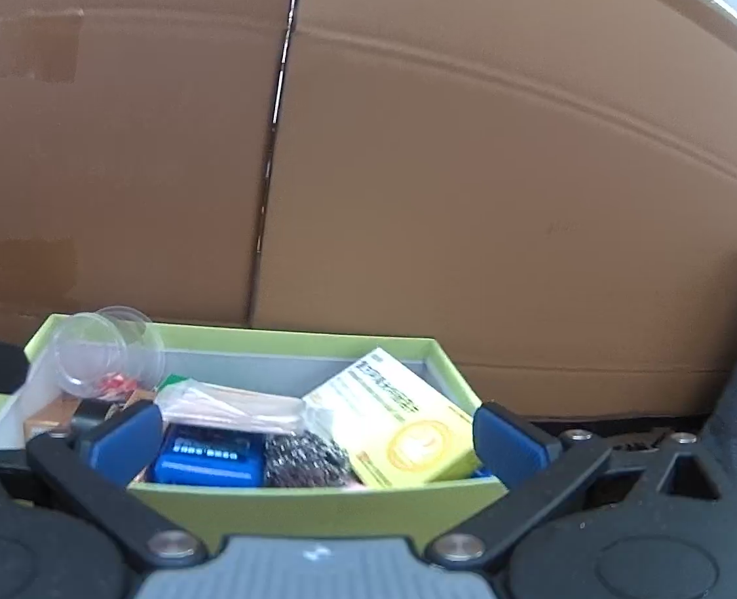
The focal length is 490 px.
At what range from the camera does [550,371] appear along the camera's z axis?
0.36 meters

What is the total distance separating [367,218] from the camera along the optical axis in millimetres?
292

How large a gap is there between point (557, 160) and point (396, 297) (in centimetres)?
14.5

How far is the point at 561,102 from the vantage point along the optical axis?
29.2cm

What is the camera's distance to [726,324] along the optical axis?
0.40 meters

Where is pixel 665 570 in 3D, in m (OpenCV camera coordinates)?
(0.039, 0.034, 0.047)

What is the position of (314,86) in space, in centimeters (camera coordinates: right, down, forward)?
(-2.9, -12.2, 26.1)

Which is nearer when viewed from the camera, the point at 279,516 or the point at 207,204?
the point at 279,516

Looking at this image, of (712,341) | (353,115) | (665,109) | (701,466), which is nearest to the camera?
(701,466)

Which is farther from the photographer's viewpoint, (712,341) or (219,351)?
(712,341)

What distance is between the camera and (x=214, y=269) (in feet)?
0.94

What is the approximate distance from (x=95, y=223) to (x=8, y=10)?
15.4cm

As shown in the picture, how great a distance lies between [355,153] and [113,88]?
0.488 feet

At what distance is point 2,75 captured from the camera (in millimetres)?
209

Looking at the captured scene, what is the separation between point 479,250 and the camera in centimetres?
31.4

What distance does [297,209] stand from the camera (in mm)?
283

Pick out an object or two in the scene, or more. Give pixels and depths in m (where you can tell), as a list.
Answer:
- cardboard wall (314, 122): 0.267 m
- yellow medicine box (405, 424)
- blue box (209, 461): 0.224 m
- wire scrubber (306, 458)

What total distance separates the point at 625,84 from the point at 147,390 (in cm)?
39.8
